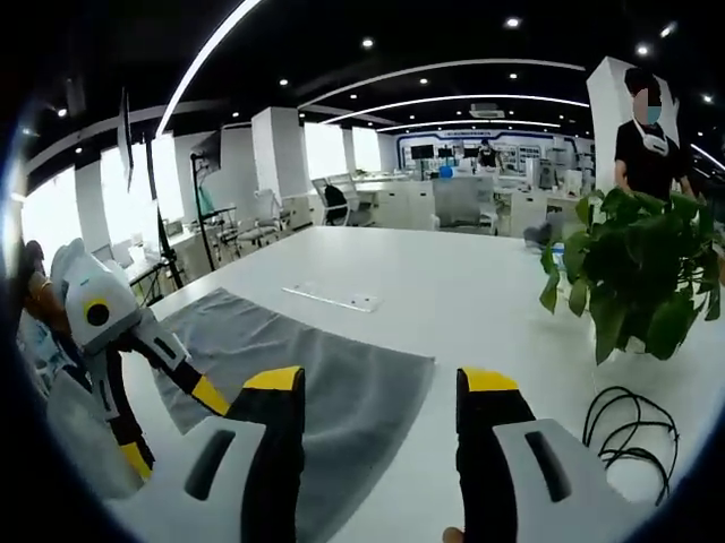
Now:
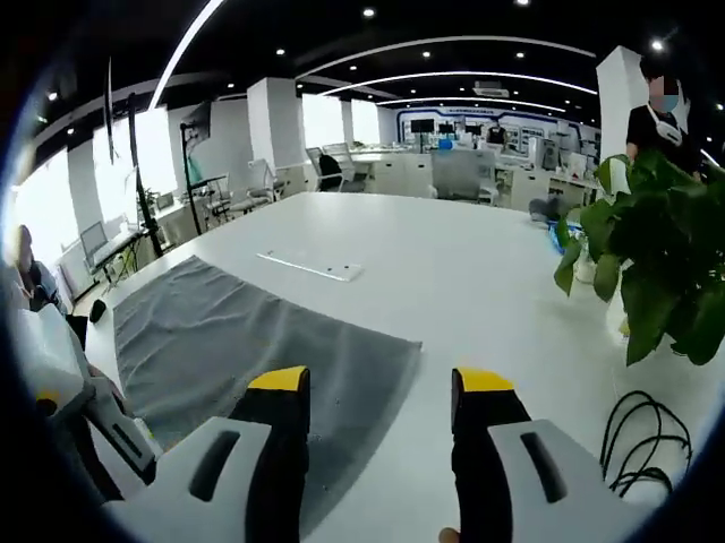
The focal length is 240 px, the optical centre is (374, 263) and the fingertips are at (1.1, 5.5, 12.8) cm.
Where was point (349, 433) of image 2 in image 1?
[371, 442]
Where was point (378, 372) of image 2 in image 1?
[399, 386]
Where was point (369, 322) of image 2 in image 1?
[391, 345]
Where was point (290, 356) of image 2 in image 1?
[330, 377]
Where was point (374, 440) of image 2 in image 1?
[393, 448]
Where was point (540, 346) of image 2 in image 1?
[530, 356]
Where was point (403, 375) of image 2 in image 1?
[419, 387]
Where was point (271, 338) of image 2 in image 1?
[311, 362]
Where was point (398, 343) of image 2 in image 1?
[414, 359]
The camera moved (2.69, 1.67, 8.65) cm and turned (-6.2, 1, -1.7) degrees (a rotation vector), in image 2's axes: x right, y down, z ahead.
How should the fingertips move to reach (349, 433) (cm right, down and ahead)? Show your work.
Match in image 1: (371, 442)
Lens distortion: too large to triangulate
Depth ≈ 18.7 cm
Right of the camera ≈ -2.4 cm
Down from the camera ≈ 16.4 cm
From the fingertips = (right, down, depth) - fingertips = (-2.4, 16.4, 18.7) - (1.1, 5.5, 12.8) = (-3.5, 10.9, 5.9) cm
Would the fingertips close on that exact spot? no
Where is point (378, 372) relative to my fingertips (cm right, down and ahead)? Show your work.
Match in image 1: (399, 386)
Lens distortion: too large to triangulate
Depth ≈ 25.4 cm
Right of the camera ≈ 0.5 cm
Down from the camera ≈ 12.5 cm
From the fingertips = (right, down, depth) - fingertips = (0.5, 12.5, 25.4) - (1.1, 5.5, 12.8) = (-0.6, 7.0, 12.6) cm
Would the fingertips close on that exact spot? no
